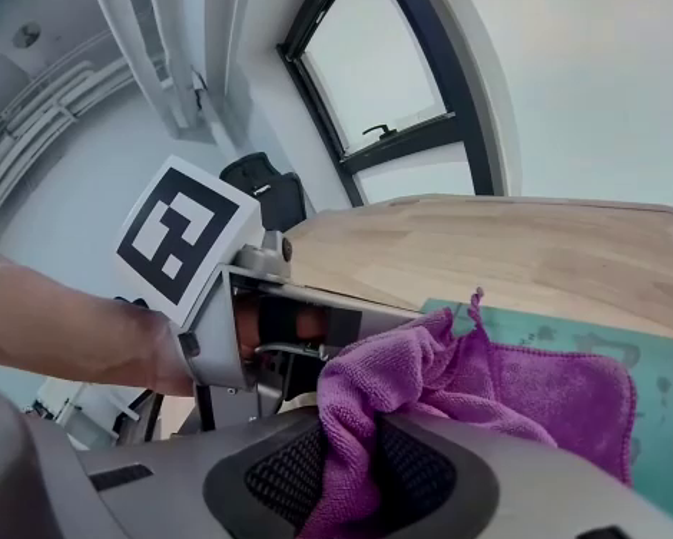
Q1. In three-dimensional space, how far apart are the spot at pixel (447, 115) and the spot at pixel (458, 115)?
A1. 0.066 m

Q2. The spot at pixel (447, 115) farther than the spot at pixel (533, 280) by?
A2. 0.461 m

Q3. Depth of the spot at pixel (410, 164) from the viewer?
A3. 0.940 m

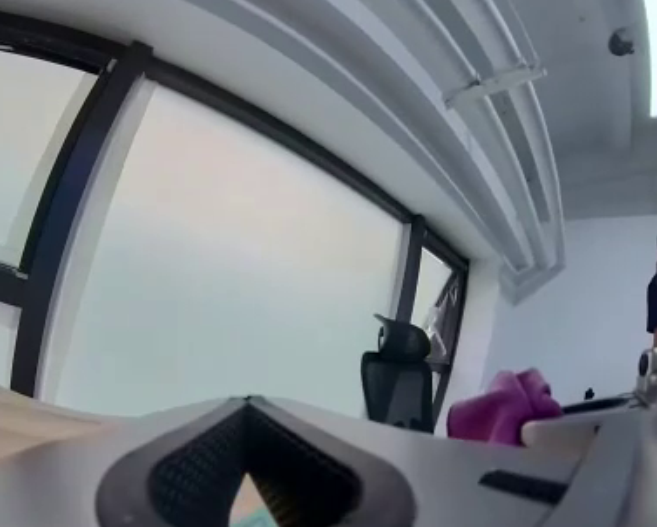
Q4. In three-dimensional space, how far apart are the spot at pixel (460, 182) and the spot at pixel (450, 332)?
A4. 1.134 m

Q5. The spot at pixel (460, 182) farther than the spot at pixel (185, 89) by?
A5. 0.756 m

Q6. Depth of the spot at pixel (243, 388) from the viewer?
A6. 0.937 m

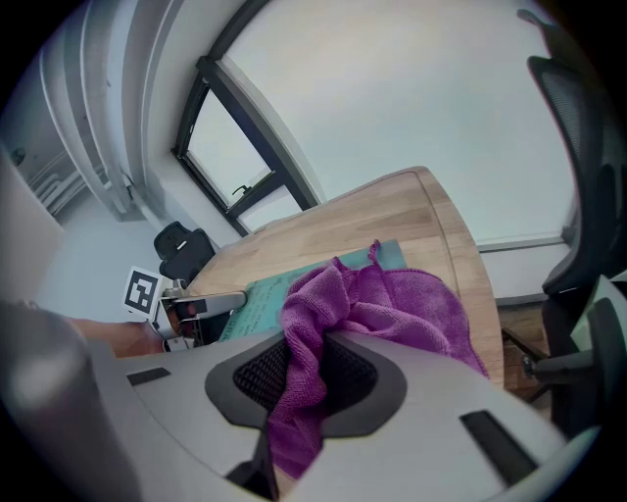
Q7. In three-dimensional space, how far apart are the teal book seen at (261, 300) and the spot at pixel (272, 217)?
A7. 1.047 m

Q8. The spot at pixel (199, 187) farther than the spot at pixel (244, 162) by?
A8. 0.255 m

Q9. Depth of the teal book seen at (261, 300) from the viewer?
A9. 0.203 m

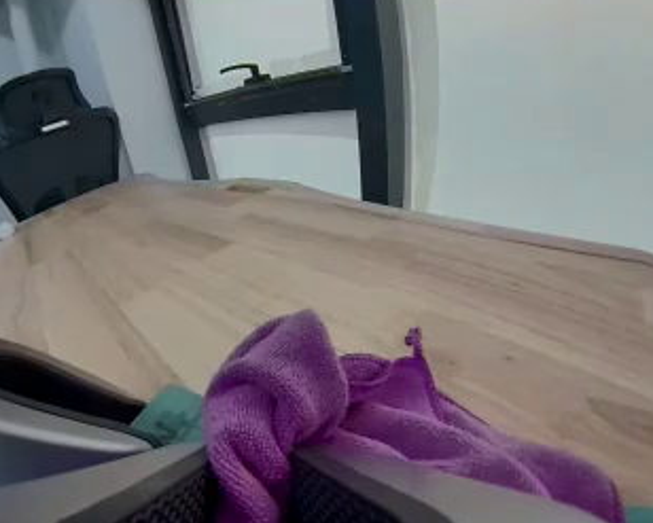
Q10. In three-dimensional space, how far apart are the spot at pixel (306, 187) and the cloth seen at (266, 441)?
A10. 0.472 m

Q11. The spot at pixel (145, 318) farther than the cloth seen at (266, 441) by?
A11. 0.164 m

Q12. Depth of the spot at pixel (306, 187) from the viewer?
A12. 0.523 m

